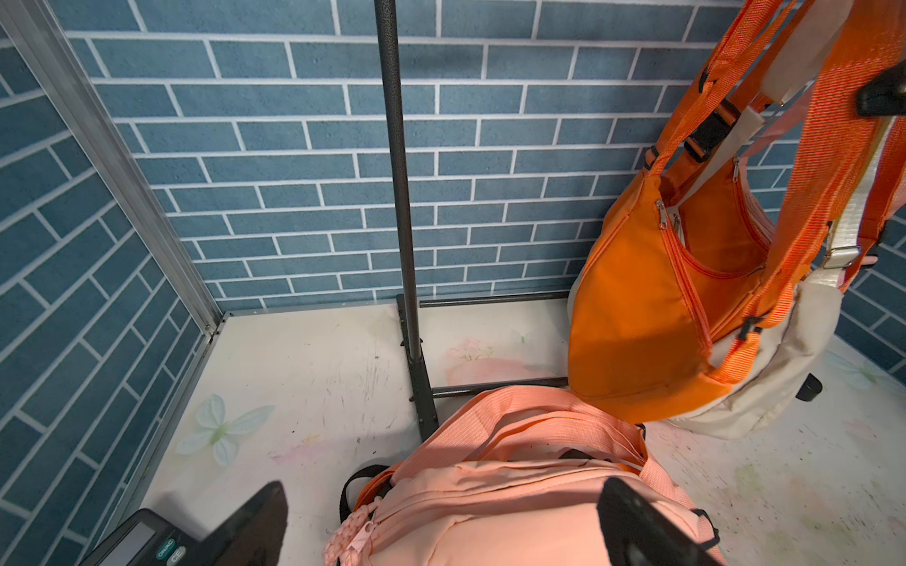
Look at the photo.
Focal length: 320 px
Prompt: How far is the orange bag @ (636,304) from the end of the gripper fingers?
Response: 395 mm

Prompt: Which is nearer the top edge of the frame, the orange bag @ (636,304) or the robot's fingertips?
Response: the orange bag @ (636,304)

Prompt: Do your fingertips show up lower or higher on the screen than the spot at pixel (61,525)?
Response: higher

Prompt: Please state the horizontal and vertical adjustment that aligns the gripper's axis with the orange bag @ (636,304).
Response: right: 246 mm, down: 96 mm

